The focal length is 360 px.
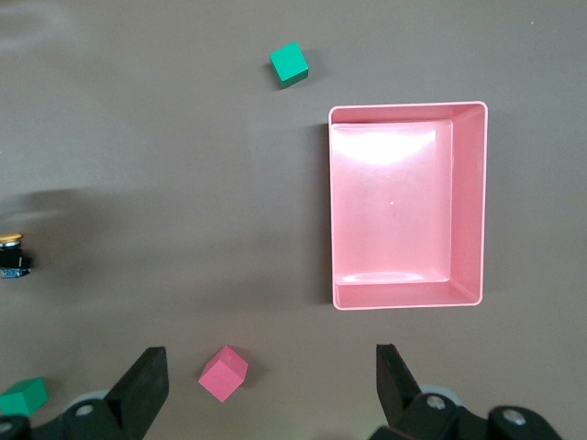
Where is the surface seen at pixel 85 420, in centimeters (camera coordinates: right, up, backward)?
(-5.9, -5.6, -9.8)

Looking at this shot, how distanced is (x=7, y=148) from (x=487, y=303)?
0.94 meters

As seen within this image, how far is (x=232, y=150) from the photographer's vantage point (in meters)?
0.64

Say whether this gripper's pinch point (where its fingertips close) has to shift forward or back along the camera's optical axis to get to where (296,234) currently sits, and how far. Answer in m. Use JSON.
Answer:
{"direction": "forward", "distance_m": 0.497}

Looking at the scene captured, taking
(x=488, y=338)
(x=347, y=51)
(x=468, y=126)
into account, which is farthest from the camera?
(x=488, y=338)

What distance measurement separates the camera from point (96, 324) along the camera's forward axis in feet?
2.26

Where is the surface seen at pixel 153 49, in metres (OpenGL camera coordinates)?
(-0.251, 0.303, -0.621)

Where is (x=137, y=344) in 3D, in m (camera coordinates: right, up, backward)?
(-0.312, -0.242, -0.694)

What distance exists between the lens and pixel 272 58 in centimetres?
57.5

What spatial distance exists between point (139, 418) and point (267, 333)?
1.910 feet

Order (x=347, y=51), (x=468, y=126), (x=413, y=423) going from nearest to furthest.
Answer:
(x=413, y=423) < (x=468, y=126) < (x=347, y=51)

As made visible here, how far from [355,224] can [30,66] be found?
64.7cm

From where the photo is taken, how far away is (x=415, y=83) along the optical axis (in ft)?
2.04

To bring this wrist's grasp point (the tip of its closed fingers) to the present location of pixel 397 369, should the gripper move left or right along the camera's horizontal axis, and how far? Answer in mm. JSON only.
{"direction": "right", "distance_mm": 47}

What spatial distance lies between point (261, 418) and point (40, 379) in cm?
44.9

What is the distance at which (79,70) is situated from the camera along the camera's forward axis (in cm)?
62.7

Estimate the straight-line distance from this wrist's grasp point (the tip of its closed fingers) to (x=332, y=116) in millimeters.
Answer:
470

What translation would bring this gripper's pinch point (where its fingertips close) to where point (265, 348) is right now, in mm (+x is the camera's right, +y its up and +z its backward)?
(-48, -189, -527)

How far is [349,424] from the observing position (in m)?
0.71

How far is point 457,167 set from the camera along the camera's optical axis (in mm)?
621

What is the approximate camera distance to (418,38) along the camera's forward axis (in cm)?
61.2

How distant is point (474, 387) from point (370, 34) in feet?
2.28

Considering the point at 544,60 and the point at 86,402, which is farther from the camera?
the point at 544,60

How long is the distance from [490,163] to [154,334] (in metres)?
0.71

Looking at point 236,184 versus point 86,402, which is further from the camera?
point 236,184

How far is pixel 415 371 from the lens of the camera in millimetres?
692

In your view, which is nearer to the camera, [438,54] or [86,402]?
[86,402]
